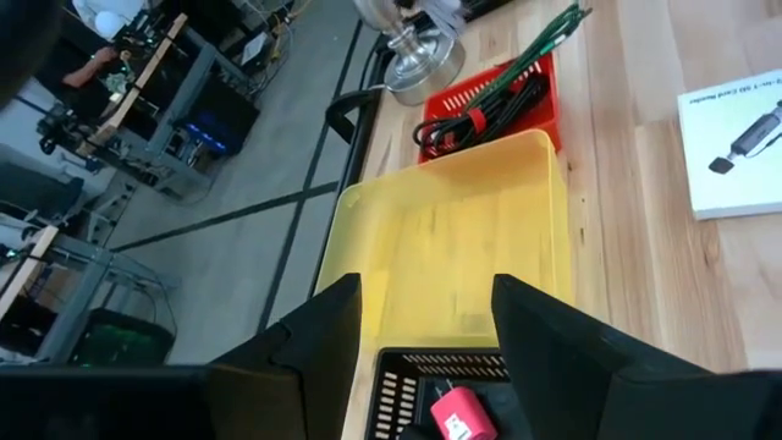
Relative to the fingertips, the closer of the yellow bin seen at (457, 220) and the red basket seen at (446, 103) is the yellow bin.
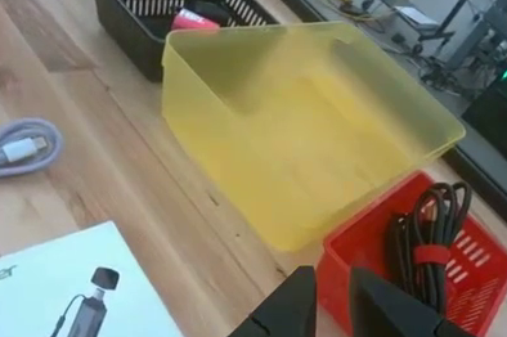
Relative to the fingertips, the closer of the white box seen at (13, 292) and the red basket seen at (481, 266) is the white box.
